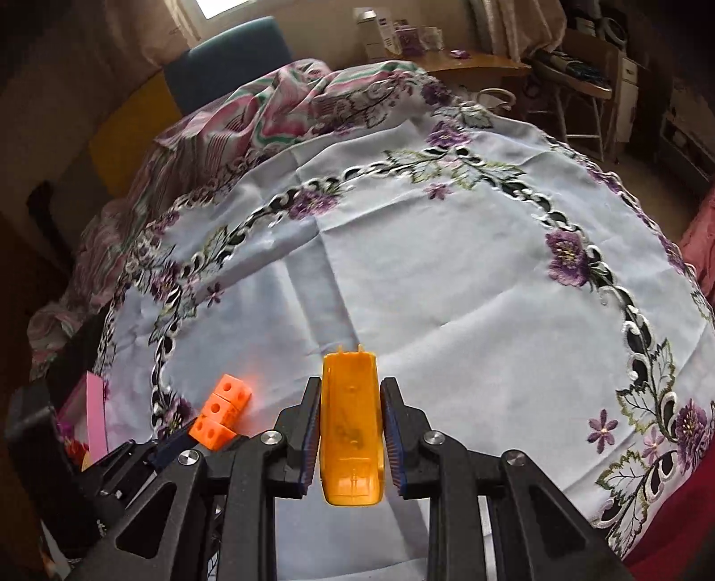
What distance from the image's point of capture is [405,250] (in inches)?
9.11

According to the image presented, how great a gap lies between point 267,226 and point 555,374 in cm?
31.8

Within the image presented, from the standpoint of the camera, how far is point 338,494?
91 millimetres

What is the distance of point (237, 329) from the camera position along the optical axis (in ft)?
0.791

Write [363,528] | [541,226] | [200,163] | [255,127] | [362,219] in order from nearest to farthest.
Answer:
[363,528] < [541,226] < [362,219] < [255,127] < [200,163]

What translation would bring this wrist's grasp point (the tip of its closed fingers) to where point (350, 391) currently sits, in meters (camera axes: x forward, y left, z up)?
(-0.025, 0.001, 0.006)

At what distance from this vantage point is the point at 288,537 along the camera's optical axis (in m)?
0.137

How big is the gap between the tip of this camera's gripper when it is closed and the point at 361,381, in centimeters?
2.6

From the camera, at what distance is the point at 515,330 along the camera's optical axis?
6.69 inches

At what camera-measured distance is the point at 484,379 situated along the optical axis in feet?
0.527

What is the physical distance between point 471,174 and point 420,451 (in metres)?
0.287

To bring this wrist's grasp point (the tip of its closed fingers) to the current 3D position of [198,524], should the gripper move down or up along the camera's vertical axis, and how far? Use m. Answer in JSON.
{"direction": "down", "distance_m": 0.019}

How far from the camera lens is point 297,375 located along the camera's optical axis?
201 millimetres

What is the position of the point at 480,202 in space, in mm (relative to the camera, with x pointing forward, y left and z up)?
(234, -127, 108)

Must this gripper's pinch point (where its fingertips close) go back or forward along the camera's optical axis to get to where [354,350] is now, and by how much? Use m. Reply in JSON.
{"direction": "forward", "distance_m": 0.070}

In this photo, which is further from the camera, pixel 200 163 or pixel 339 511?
pixel 200 163

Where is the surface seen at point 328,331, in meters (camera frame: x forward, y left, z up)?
(0.212, 0.018, -0.015)

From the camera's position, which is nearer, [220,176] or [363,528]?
[363,528]

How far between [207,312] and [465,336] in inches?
9.75

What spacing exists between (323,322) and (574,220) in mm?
264

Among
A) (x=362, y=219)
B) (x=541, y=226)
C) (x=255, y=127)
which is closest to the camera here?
(x=541, y=226)

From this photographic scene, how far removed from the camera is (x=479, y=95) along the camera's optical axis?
53.6 centimetres

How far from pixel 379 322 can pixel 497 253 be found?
117 mm

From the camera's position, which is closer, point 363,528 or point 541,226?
point 363,528

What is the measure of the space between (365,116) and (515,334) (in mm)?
360

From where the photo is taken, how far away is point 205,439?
0.159m

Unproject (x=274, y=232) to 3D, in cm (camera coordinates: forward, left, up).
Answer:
(29.1, 8.6, 9.0)
